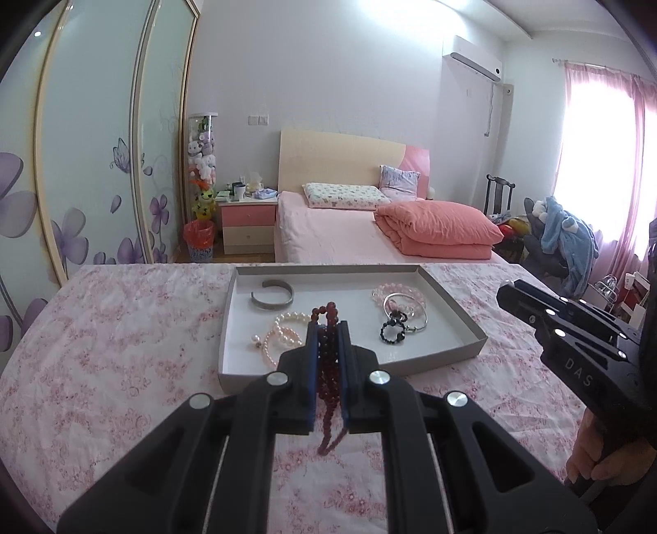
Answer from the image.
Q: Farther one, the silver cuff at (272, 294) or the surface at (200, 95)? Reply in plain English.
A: Probably the surface at (200, 95).
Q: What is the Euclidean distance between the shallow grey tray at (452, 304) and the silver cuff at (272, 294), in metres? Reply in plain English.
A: About 0.28 meters.
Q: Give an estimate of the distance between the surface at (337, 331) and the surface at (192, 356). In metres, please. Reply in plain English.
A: Roughly 0.23 meters in a straight line.
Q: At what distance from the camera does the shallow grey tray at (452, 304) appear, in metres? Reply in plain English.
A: 0.36 meters, roughly.
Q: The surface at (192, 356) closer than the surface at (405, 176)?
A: Yes
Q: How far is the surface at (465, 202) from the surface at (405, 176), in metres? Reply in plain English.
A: I'd say 1.14 meters.
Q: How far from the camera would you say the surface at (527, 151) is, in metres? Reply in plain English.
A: About 1.99 meters.
